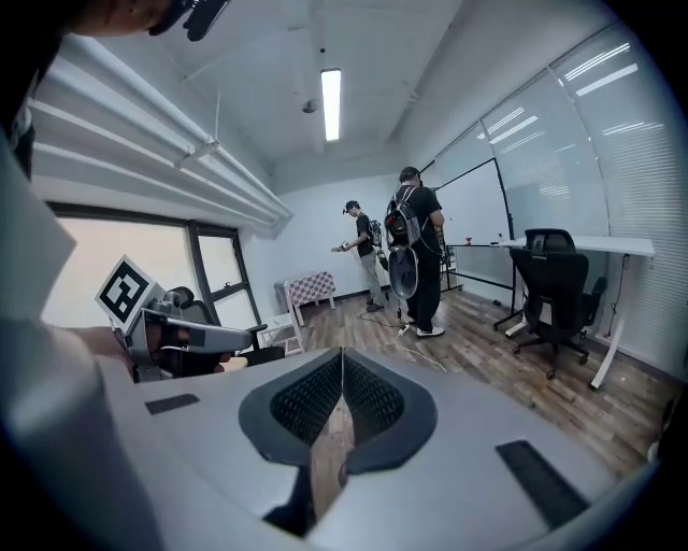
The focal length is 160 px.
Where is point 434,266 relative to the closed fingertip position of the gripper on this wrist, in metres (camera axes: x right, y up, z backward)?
(0.828, 0.116, -1.243)

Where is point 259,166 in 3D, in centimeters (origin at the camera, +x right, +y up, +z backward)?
(-164.8, 209.9, -263.6)

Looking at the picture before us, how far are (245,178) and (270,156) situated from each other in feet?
5.979

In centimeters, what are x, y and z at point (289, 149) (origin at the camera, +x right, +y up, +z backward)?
(-108.8, 250.6, -271.6)

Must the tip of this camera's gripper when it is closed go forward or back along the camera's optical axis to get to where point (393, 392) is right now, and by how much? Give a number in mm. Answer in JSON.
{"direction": "back", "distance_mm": 42}

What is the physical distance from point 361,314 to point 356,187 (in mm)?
2506

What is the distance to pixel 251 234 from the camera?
2413 mm

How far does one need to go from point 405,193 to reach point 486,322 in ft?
5.290

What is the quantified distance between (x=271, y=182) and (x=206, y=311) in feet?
10.087

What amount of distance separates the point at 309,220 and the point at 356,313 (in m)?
2.085

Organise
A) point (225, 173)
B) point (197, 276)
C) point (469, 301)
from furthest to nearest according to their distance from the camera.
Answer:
1. point (469, 301)
2. point (197, 276)
3. point (225, 173)

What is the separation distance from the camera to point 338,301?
347.9cm

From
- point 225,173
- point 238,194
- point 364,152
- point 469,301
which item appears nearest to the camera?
point 225,173

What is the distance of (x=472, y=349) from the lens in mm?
1149

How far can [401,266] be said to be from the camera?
4.771ft

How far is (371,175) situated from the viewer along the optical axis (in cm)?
309.2

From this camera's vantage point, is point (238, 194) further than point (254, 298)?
No

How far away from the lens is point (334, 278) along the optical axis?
3405 millimetres

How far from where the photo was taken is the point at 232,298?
1995 mm

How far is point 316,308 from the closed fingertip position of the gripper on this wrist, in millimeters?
3377

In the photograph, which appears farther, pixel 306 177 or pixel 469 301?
pixel 306 177

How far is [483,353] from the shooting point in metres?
1.047

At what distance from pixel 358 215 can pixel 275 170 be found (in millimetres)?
2295

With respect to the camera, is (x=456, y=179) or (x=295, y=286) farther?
(x=295, y=286)

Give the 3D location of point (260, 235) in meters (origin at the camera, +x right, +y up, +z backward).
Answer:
(-1.504, 0.692, -2.716)

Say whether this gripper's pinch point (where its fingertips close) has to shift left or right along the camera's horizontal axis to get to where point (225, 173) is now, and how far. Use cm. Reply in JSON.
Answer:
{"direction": "left", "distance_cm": 113.9}

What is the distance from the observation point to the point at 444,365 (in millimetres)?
1105
